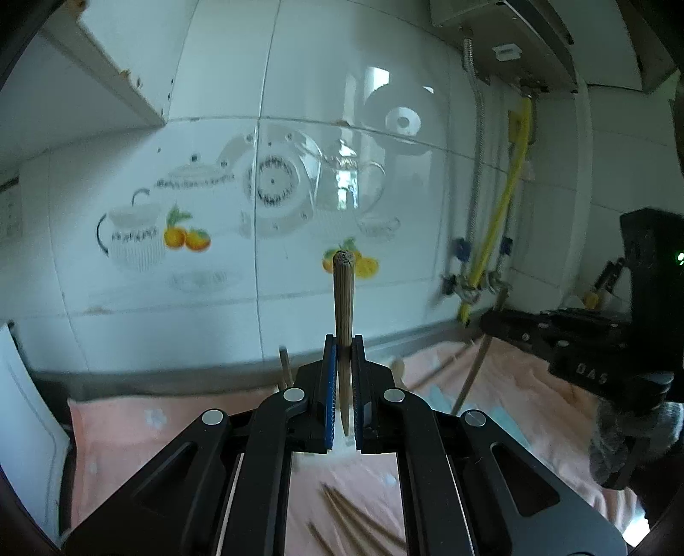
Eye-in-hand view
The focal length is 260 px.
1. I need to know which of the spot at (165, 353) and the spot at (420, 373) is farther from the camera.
The spot at (420, 373)
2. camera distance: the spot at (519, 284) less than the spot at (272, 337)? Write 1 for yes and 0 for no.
0
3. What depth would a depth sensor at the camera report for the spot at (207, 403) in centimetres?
Around 33.3 centimeters
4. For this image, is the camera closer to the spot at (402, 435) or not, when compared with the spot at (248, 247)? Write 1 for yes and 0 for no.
1
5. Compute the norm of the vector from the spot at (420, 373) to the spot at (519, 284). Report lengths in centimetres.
Around 38.4 centimeters
